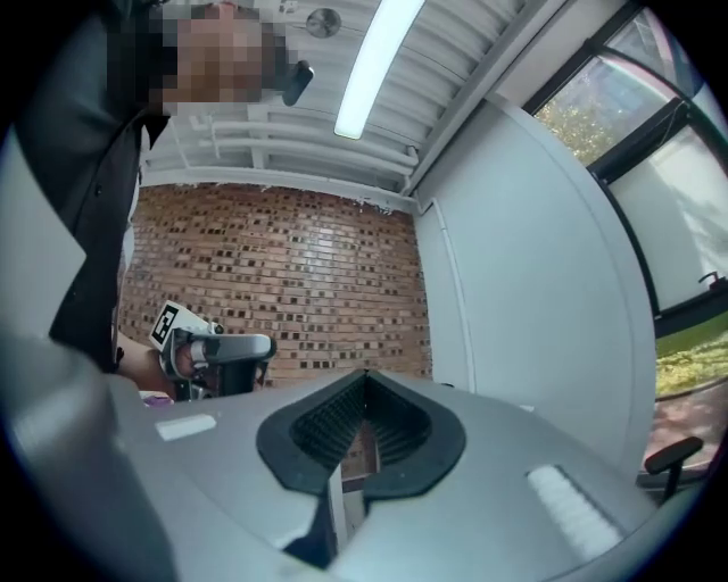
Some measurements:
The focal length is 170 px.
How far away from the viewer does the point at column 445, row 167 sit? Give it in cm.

128

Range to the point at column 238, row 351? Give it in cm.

15

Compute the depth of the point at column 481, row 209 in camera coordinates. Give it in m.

0.96

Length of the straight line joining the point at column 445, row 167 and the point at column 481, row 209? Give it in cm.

64

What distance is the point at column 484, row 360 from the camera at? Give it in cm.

87

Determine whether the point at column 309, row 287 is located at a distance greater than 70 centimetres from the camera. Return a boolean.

true

